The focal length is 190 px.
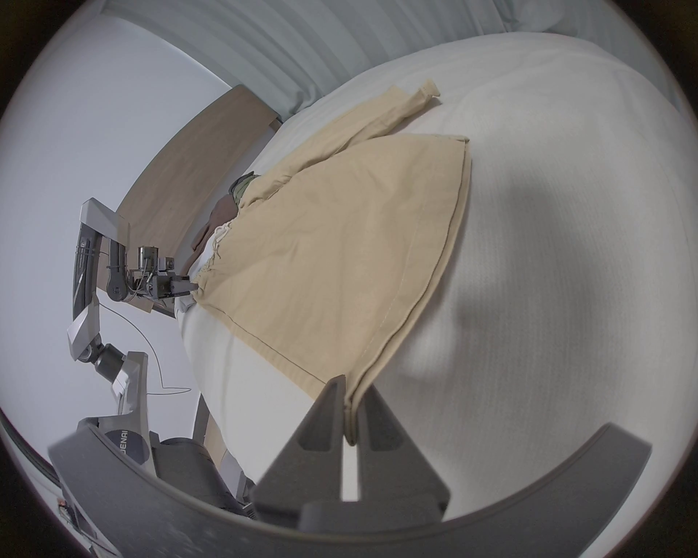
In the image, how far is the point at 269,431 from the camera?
5.19 inches

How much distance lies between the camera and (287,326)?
6.51 inches

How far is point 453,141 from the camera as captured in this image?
0.421 feet

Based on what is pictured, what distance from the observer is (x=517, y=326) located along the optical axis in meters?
0.07

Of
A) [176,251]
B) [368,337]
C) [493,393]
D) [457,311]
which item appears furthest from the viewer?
[176,251]

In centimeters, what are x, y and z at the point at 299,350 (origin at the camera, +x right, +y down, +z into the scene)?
(-4.1, 5.8, 14.8)

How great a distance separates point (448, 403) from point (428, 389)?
0.01m

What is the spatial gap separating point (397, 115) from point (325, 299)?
9.04 inches

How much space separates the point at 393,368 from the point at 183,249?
1123 mm

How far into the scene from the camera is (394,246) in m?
0.13

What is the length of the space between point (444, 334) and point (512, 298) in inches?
1.60

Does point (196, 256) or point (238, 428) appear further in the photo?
point (196, 256)

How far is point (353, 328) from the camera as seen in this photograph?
0.12m

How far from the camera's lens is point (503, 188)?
0.312 ft

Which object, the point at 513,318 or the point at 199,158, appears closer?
the point at 513,318

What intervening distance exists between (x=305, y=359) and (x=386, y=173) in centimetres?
16.9

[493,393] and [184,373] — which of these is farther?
[184,373]

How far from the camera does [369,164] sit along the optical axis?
0.16 meters

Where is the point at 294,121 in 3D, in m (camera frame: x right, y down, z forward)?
(-0.298, -0.872, 0.826)

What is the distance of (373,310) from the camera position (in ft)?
0.39

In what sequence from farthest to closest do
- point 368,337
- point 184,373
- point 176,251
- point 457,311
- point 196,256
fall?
point 184,373, point 176,251, point 196,256, point 368,337, point 457,311

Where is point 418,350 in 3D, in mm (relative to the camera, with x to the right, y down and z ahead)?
(39, 39, 96)
